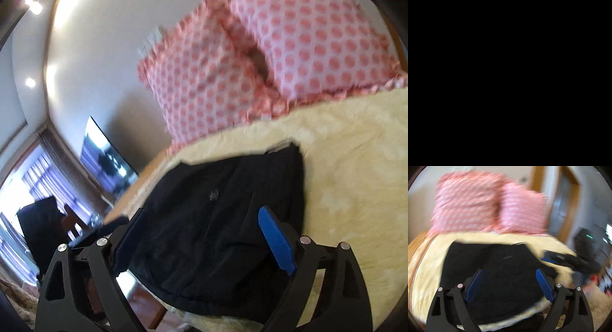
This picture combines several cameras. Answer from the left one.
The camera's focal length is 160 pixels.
| which farther point (x=173, y=45) vs the dark screen @ (x=104, y=156) | The dark screen @ (x=104, y=156). |
| which farther point (x=126, y=117) vs point (x=233, y=171) | Point (x=126, y=117). |
| which farther point (x=297, y=99) vs point (x=279, y=154) | Point (x=297, y=99). |
| which farther point (x=79, y=127) vs point (x=131, y=44) | Point (x=79, y=127). |
| line length the dark screen @ (x=104, y=156) to point (x=233, y=171) | 46.1 in. |
| Euclidean point (x=79, y=127)–point (x=173, y=45) | 63.4 in. |
| 3D distance between point (x=126, y=117) and point (x=131, y=44) | 18.6 in. |
| 3D distance between point (x=279, y=154) and point (x=297, y=99) | 8.6 in. |
